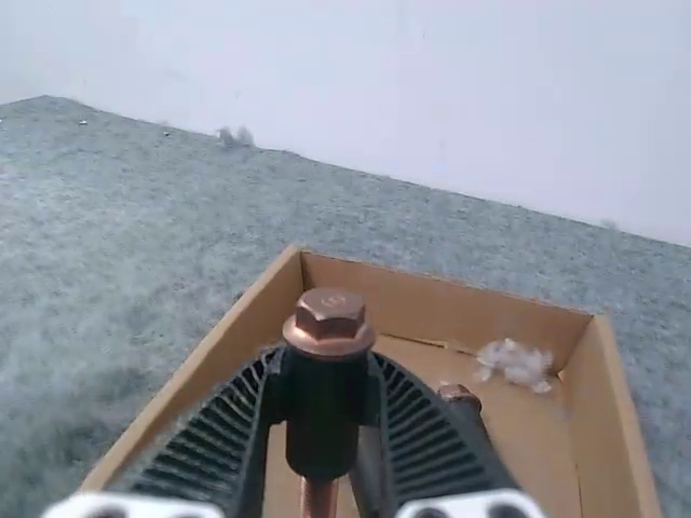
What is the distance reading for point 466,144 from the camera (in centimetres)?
38.2

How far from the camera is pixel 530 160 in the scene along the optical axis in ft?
1.203

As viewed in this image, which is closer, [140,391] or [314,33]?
[140,391]

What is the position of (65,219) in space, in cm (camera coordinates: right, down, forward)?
(-19.3, -2.5, 34.4)

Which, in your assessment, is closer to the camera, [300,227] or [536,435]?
[536,435]

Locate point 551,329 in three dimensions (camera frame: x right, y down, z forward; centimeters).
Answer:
(9.6, 3.4, 22.3)

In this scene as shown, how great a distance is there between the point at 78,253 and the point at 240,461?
271 mm

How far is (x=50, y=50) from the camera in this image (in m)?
0.517

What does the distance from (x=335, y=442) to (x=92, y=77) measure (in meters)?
0.526

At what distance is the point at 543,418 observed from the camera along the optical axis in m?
0.211

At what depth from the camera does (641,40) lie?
0.306 meters

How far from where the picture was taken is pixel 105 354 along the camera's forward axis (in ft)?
0.778

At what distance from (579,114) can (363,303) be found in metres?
0.298

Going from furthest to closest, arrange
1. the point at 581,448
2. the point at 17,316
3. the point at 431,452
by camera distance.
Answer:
the point at 17,316, the point at 581,448, the point at 431,452

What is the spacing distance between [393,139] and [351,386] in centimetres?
32.2

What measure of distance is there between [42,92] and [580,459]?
623 millimetres

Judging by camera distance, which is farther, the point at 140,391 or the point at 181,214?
the point at 181,214

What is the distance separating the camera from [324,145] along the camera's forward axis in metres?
0.435

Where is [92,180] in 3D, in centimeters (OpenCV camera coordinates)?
(-20.1, -6.0, 39.7)

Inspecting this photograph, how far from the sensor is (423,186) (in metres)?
0.409

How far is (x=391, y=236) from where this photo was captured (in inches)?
13.20

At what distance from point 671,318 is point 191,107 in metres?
0.428

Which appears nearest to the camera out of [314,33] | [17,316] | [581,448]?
[581,448]
